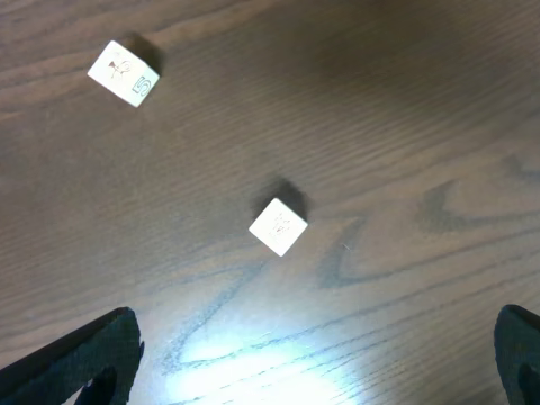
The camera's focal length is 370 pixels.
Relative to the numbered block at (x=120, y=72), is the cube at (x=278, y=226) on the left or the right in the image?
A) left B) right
B) right

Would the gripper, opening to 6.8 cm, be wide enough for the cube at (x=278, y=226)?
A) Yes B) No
A) Yes

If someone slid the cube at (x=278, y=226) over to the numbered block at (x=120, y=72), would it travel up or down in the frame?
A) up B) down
A) up

